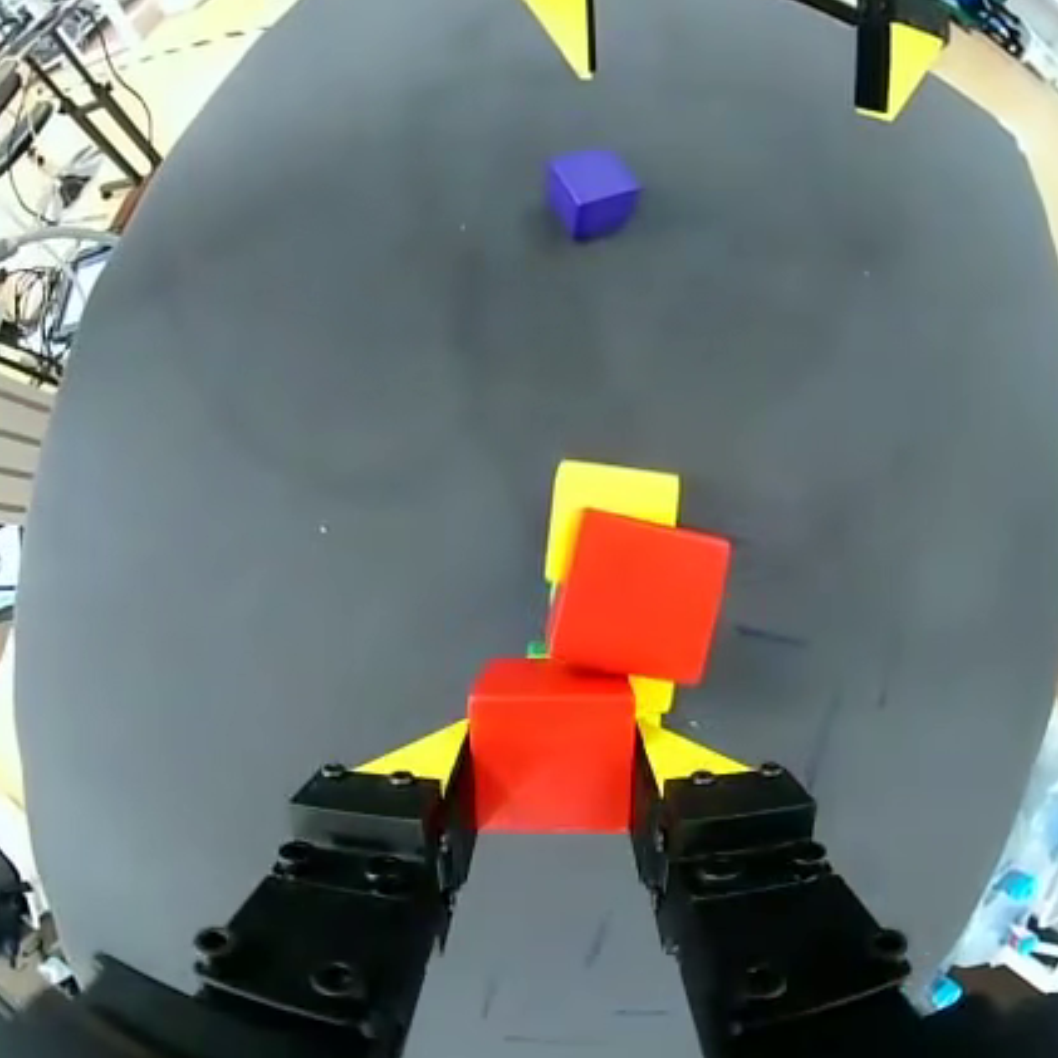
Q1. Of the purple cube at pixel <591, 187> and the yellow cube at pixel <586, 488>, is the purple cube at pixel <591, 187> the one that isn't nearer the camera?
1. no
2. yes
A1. 2

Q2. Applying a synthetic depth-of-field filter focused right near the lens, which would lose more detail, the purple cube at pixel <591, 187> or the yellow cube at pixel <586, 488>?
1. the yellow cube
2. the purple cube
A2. 2

